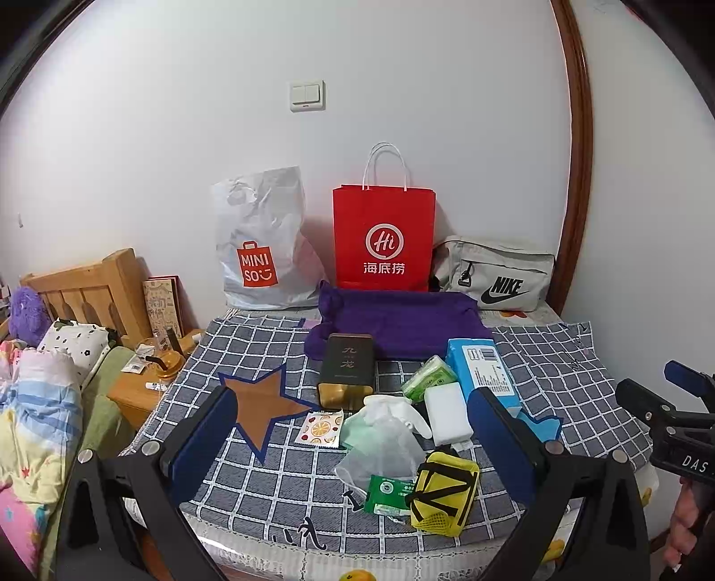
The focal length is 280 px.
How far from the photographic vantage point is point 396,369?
47.3 cm

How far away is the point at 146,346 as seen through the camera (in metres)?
0.73

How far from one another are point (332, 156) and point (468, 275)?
451 mm

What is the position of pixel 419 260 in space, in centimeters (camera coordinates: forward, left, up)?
(62.0, -15.4, 11.7)

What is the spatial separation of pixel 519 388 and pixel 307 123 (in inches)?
29.70

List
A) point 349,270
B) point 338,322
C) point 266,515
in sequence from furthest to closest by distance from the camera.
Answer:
point 349,270 > point 338,322 > point 266,515

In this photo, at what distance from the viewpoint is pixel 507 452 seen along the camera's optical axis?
7.0 cm

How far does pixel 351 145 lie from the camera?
0.60 m

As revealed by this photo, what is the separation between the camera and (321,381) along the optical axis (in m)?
0.37

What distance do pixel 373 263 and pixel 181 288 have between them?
661 mm

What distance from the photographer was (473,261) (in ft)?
2.01

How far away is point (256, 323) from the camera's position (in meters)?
0.58

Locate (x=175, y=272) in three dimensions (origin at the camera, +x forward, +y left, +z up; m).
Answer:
(0.781, 0.597, 0.129)

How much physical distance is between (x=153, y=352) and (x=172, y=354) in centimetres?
22.4

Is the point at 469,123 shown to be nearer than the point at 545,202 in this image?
Yes

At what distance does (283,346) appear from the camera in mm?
524

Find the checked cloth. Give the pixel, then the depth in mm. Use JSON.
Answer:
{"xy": [277, 473], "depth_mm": 298}

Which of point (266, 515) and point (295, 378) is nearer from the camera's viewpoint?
point (266, 515)
